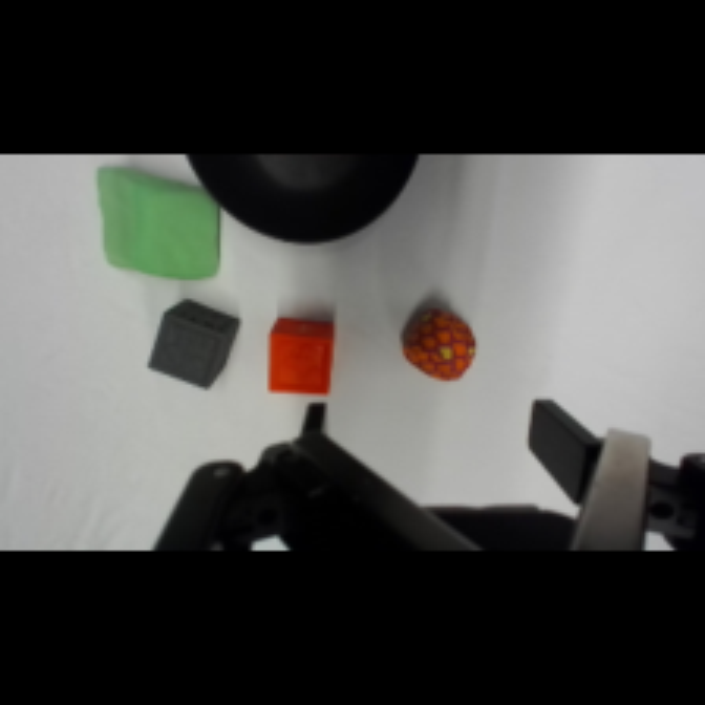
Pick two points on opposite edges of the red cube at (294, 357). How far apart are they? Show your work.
True span ≈ 5.3 cm
Edges: (272, 357), (332, 357)
Span in pixels = 332 − 272 = 60 px
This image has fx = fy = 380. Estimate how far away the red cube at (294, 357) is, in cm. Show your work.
Distance from the camera = focal length × true span / span in pixels = 380 × 5.3 / 60 = 33.6 cm
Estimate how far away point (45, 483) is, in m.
0.428
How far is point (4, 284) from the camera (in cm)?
35.5
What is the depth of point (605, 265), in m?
0.371
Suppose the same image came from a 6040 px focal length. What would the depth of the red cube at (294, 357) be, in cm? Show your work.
Distance from the camera = focal length × true span / span in pixels = 6040 × 5.3 / 60 = 533.5 cm
